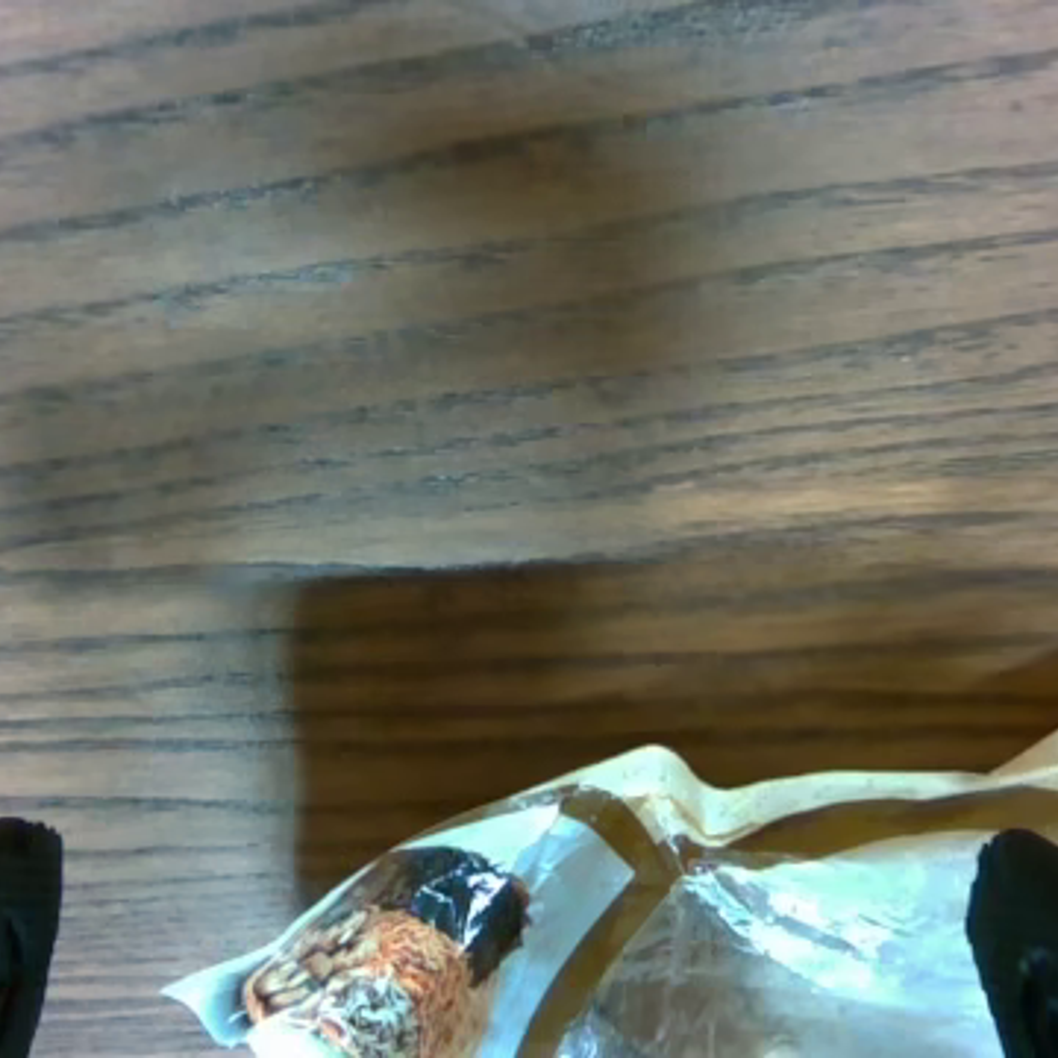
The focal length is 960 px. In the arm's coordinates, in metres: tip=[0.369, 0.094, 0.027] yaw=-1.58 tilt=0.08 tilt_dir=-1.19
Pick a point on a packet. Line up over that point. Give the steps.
Packet: at (642, 912)
Going straight down, the gripper lands at: (502, 690)
Gap right in the image ~ 0.016 m
Gap up in the image ~ -0.019 m
Image right, in the arm's axes = (cos(yaw), sin(yaw)) = (cos(-1.58), sin(-1.58)) = (-0.009, -1.000)
Image up, in the arm's axes = (-sin(yaw), cos(yaw)) = (1.000, -0.009)
Move = gap right * image right + gap up * image up = 0.016 * (-0.009, -1.000) + (-0.019) * (1.000, -0.009) = (-0.019, -0.016) m
Target = tip + move = (0.369, 0.094) + (-0.019, -0.016) = (0.350, 0.078) m
Length of the move = sqrt((-0.019)**2 + (-0.016)**2) = 0.025 m
Lined up before moving (within 0.02 m)? 0.025 >= 0.02, so no
